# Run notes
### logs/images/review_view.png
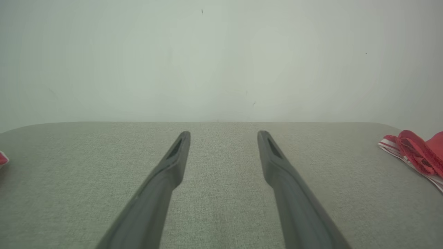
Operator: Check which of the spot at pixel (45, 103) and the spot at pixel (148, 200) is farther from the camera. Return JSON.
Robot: {"answer": "spot at pixel (45, 103)"}
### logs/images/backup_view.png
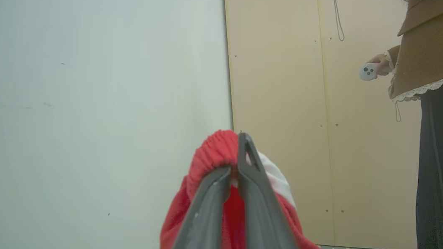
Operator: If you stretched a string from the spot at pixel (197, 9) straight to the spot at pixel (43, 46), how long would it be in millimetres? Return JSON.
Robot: {"answer_mm": 801}
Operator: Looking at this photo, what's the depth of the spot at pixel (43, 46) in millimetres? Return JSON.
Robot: {"answer_mm": 499}
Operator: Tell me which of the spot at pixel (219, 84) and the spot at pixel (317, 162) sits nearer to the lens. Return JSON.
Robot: {"answer": "spot at pixel (317, 162)"}
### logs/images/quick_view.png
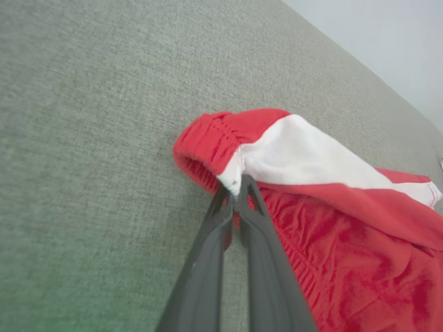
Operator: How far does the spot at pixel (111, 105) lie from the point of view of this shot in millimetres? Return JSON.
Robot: {"answer_mm": 108}
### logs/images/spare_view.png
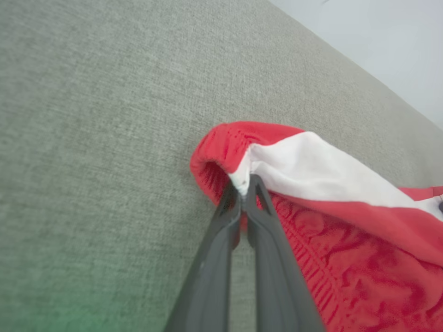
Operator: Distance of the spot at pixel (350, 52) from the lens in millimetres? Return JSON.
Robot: {"answer_mm": 462}
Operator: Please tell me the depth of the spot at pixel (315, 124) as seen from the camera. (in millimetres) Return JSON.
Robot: {"answer_mm": 172}
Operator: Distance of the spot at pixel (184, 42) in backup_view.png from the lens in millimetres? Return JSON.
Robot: {"answer_mm": 1044}
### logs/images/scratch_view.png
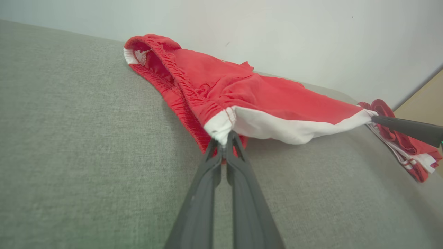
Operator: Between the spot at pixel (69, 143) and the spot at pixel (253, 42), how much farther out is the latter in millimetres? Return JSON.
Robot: {"answer_mm": 386}
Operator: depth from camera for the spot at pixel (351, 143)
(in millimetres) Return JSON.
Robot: {"answer_mm": 269}
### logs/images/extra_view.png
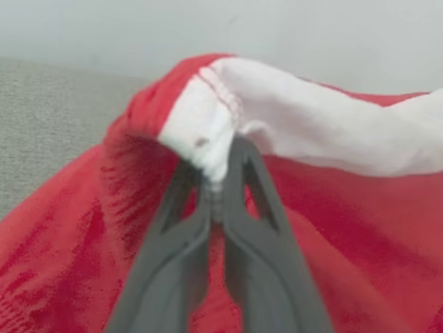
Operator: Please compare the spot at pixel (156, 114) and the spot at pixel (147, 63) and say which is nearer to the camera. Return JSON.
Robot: {"answer": "spot at pixel (156, 114)"}
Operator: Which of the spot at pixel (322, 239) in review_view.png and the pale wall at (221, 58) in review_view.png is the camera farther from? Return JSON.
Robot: {"answer": "pale wall at (221, 58) in review_view.png"}
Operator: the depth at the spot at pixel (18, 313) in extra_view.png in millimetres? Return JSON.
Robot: {"answer_mm": 142}
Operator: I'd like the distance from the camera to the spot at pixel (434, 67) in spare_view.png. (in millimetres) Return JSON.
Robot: {"answer_mm": 464}
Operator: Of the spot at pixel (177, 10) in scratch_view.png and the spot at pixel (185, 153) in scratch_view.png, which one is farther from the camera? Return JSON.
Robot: {"answer": "spot at pixel (177, 10) in scratch_view.png"}
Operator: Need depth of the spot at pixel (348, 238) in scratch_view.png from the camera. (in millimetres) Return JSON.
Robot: {"answer_mm": 147}
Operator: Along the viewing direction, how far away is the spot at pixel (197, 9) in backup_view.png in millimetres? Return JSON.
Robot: {"answer_mm": 1108}
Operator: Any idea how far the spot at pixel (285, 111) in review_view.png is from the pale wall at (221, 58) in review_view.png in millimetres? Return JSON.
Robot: {"answer_mm": 299}
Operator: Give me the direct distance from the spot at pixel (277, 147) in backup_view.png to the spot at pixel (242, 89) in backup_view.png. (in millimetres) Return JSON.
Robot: {"answer_mm": 379}
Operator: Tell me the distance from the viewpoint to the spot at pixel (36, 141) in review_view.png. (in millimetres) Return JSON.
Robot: {"answer_mm": 278}
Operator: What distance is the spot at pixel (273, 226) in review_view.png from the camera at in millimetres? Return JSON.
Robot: {"answer_mm": 179}
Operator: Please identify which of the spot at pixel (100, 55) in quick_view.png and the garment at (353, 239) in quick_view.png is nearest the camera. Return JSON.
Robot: {"answer": "spot at pixel (100, 55) in quick_view.png"}
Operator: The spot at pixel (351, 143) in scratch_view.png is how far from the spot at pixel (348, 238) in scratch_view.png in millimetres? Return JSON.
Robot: {"answer_mm": 175}
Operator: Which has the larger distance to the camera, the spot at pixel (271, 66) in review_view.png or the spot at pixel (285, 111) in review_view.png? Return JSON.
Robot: {"answer": "spot at pixel (285, 111) in review_view.png"}
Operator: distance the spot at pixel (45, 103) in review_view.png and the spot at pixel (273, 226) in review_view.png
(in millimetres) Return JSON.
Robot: {"answer_mm": 647}
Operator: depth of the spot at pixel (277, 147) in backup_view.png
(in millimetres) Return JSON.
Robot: {"answer_mm": 1061}
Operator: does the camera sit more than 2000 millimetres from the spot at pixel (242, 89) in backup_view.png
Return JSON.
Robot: {"answer": false}
